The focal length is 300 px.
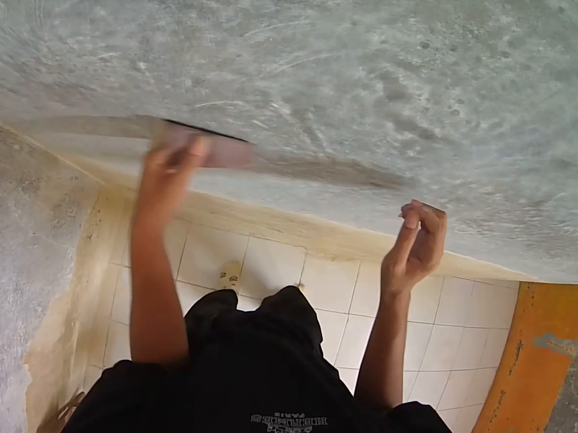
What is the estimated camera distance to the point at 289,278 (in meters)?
1.519

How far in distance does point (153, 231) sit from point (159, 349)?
177 millimetres

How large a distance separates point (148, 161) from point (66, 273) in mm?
957

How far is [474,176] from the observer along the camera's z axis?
277 millimetres

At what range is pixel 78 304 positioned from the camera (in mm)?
1082

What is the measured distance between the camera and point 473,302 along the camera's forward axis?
67.47 inches

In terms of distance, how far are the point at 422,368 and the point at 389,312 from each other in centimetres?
161.0

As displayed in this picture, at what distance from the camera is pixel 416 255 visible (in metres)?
0.340

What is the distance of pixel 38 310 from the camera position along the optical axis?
0.753 m

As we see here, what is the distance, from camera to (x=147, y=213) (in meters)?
0.329

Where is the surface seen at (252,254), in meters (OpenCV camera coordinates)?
(-0.177, 0.190, 1.491)

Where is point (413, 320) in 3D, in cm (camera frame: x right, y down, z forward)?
(74.9, 59.2, 159.5)

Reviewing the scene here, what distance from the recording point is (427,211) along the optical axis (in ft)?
1.005

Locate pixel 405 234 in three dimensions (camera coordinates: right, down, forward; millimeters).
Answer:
(133, 20, 327)

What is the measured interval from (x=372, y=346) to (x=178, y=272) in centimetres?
118.1

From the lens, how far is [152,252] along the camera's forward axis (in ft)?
1.126

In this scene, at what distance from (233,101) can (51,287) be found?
3.426 feet

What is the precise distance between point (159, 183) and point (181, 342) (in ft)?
0.768
